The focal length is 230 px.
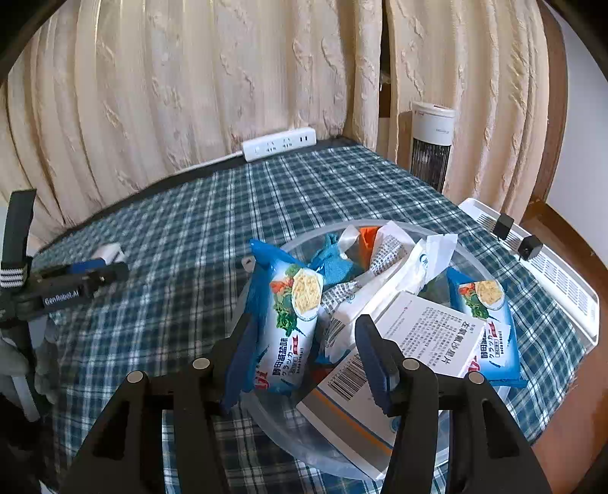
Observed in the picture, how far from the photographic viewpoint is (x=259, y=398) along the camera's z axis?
124 millimetres

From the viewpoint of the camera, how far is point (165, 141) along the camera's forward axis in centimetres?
44.1

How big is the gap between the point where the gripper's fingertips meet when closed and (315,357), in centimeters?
3.1

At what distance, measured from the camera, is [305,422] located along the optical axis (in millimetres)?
135

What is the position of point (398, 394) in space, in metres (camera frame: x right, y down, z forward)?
(0.032, 0.046, 0.065)

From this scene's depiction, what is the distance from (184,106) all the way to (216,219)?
327 mm

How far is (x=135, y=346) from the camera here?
0.609ft

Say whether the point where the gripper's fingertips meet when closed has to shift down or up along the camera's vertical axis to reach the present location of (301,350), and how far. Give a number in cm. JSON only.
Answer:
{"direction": "down", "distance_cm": 1.9}

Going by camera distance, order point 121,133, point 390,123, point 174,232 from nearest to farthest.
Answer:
point 174,232 < point 121,133 < point 390,123

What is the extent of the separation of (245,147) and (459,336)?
1.776ft

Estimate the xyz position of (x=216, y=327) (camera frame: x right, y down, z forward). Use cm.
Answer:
(-8.1, 6.5, 20.0)

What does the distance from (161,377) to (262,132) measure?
0.572m

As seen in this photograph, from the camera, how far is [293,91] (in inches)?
17.70

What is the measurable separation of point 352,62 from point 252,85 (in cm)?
25.1

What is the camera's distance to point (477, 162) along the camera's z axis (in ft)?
2.068

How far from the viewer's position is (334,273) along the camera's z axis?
182 mm

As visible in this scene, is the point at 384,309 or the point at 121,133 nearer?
the point at 384,309

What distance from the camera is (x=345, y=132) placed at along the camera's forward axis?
56.6 centimetres

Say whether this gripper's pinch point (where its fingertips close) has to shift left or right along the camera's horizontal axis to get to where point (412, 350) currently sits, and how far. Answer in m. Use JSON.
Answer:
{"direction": "right", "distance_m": 0.057}

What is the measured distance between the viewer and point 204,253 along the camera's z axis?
0.278 metres

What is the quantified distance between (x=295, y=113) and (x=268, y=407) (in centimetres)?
58.1

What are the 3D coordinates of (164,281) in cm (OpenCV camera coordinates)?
(-17.1, 2.9, 24.9)

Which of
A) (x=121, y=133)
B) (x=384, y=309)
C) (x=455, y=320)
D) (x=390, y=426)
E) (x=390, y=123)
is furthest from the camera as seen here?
(x=390, y=123)

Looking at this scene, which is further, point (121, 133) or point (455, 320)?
point (121, 133)

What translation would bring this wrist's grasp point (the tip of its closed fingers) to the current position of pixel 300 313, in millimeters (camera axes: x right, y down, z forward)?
(-4, -4, 7)

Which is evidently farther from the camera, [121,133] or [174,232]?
[121,133]

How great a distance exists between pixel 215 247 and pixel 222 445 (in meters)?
0.228
